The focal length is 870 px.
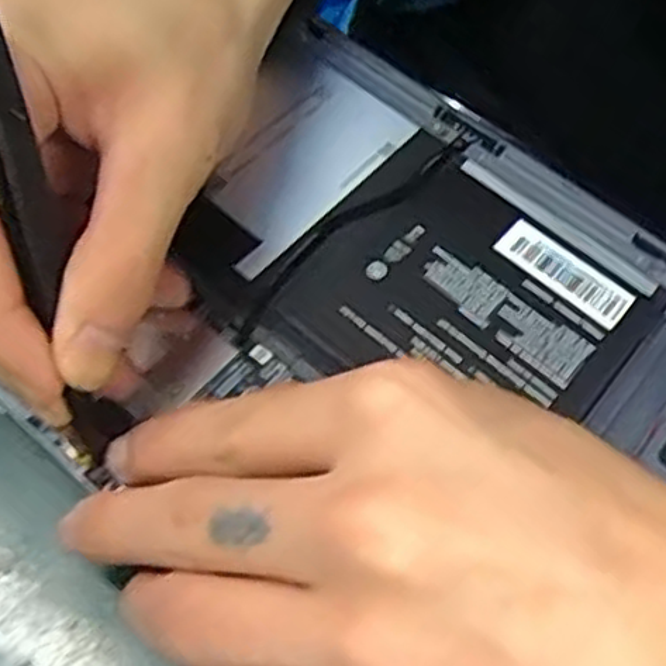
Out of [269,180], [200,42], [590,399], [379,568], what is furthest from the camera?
[269,180]

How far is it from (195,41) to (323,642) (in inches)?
5.67

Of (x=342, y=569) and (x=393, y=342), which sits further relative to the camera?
(x=393, y=342)

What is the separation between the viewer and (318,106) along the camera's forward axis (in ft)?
0.96

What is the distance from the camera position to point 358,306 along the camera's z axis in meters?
0.26

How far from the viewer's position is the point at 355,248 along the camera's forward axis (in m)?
0.27

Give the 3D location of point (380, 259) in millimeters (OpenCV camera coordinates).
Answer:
(15, -22, 264)

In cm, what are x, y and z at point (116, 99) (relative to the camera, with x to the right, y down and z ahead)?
(-5.3, -5.7, 21.0)

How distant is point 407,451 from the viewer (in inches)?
6.45

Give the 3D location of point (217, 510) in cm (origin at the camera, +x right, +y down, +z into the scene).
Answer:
(-2.4, 3.6, 18.4)

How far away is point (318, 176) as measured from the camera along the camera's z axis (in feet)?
0.91

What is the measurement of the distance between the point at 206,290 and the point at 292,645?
115 mm

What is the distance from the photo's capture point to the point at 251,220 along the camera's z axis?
266 millimetres

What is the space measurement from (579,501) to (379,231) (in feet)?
0.39

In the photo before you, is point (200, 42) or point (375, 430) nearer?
point (375, 430)

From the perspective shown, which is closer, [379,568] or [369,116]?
[379,568]

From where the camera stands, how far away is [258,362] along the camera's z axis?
24.8 cm

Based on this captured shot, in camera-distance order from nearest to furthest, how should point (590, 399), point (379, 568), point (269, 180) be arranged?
point (379, 568)
point (590, 399)
point (269, 180)

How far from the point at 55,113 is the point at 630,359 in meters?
0.17

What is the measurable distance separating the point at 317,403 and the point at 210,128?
0.260ft

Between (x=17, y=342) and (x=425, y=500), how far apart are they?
10.1 centimetres

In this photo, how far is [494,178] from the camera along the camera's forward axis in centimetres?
28.2

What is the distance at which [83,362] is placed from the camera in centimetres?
20.7
